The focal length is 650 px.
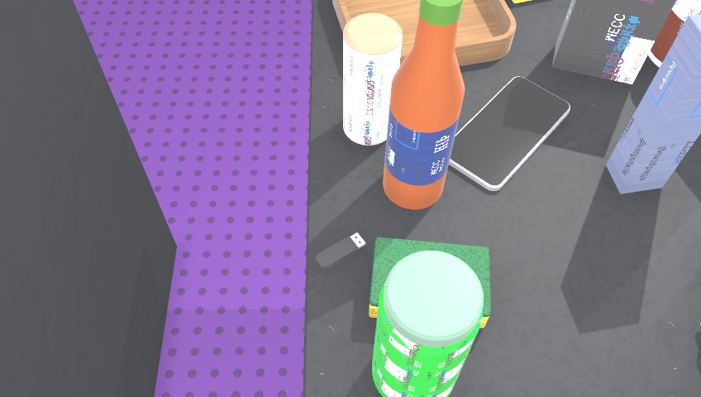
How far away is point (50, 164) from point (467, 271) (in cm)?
64.8

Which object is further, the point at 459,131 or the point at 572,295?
the point at 459,131

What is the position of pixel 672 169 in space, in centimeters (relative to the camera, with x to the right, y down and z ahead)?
(30.8, -2.7, 61.7)

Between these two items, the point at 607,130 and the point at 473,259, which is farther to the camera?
the point at 607,130

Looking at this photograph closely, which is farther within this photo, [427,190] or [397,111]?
[427,190]

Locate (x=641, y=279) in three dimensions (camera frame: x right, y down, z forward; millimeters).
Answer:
(264, 74, 585)

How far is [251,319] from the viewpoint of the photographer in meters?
1.414

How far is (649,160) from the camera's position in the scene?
1.954 ft

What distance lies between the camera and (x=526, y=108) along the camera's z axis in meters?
0.690

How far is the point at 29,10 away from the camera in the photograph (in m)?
0.798

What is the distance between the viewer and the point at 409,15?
781 mm

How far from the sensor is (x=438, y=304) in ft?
1.335

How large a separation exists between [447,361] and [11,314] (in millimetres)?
562

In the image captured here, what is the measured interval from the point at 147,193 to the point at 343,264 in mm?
803

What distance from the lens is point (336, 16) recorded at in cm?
78.2

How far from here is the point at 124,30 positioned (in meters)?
1.932

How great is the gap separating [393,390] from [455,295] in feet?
0.389
